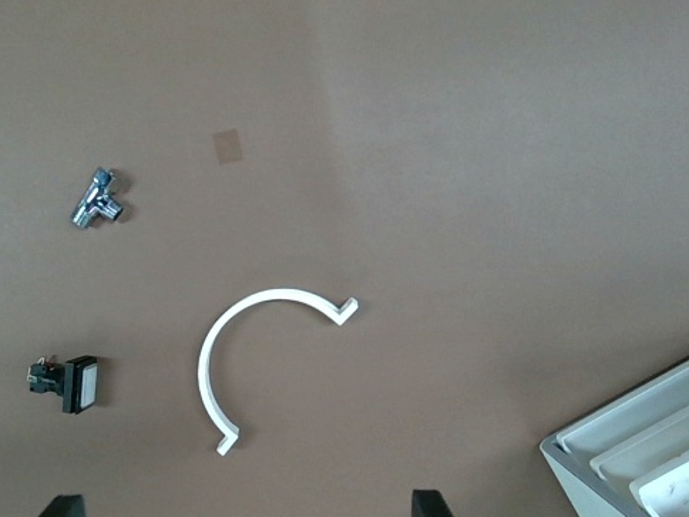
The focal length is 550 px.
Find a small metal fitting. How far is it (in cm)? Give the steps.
Location: (97, 202)
Endpoints: (85, 194), (120, 213)
Apparent size = √((120 − 85)² + (213 − 194)²) = 40 px
Real size ≈ 3.7 cm
Distance from the camera = focal length × real size / apparent size = 550 × 3.7 / 40 = 50.9 cm
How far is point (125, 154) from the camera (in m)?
0.525
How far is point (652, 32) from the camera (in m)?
0.519
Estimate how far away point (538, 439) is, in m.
0.558
